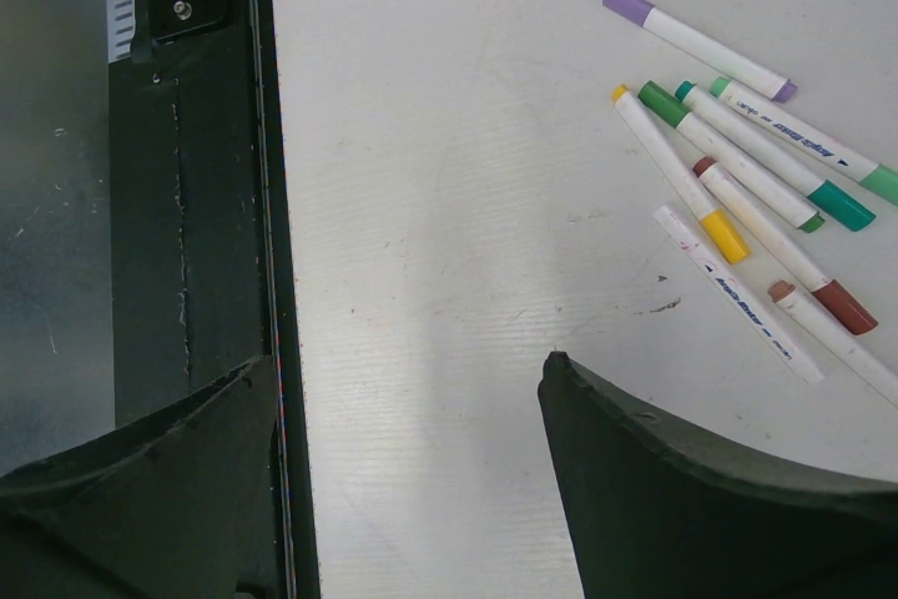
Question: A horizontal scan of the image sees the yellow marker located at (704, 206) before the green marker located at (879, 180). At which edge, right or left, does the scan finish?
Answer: Right.

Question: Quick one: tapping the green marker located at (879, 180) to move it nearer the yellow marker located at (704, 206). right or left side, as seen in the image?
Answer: Right.

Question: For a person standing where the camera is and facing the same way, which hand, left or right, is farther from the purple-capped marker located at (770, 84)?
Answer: Left.

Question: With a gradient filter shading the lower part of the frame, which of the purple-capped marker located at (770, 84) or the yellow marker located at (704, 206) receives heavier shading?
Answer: The yellow marker.

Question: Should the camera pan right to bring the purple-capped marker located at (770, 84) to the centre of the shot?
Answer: Yes.

